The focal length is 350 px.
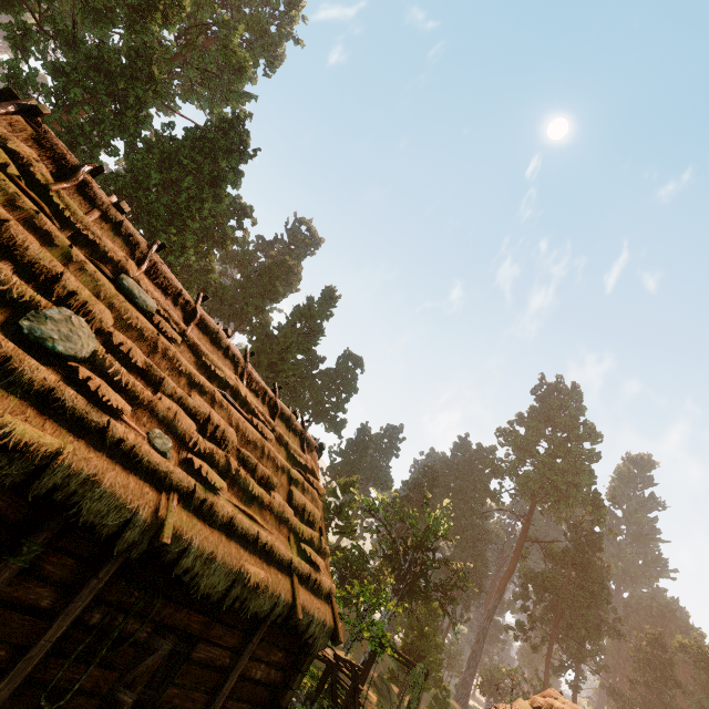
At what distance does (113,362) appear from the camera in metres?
6.18

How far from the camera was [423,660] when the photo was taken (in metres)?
27.4

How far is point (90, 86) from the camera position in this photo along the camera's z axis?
80.5 ft

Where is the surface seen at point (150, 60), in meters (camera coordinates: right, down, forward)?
(-16.11, -23.18, 27.94)

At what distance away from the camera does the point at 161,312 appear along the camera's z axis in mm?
8062

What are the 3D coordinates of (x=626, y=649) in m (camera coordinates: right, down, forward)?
(48.40, 52.55, 63.09)

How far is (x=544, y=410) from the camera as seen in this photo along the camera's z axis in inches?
2549

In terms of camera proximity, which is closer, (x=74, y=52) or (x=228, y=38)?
(x=74, y=52)

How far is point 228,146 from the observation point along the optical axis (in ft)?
107

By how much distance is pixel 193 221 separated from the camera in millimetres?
33188

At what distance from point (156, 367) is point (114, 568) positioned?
3.49m

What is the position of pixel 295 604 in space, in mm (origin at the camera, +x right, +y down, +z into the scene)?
(-1326, 5591, 7934)

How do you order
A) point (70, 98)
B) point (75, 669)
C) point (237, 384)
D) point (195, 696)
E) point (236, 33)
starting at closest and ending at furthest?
1. point (75, 669)
2. point (195, 696)
3. point (237, 384)
4. point (70, 98)
5. point (236, 33)

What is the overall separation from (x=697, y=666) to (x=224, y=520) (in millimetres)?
73759

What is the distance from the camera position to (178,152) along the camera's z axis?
94.9 ft

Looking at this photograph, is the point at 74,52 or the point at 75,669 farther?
the point at 74,52

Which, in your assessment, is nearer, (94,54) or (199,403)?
(199,403)

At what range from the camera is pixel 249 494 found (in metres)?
8.36

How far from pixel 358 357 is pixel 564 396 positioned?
39091mm

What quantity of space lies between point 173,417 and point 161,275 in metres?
3.94

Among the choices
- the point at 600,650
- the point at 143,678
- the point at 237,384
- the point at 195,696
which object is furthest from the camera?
the point at 600,650

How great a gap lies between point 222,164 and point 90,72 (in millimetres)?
9689

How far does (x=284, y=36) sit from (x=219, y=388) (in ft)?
217
